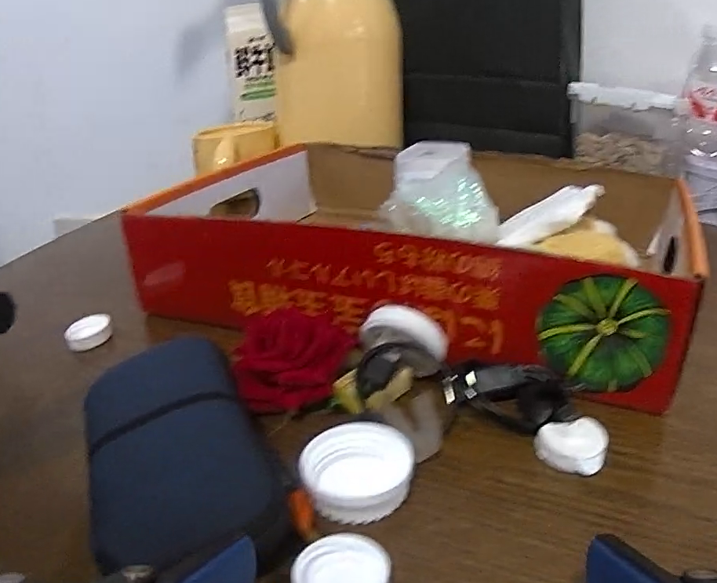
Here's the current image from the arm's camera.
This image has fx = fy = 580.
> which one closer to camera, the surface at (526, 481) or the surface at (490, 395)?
the surface at (526, 481)
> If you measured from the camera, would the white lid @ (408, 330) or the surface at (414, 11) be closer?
the white lid @ (408, 330)
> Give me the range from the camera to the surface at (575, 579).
around 0.167 metres
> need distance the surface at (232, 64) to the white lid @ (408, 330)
around 0.588 metres
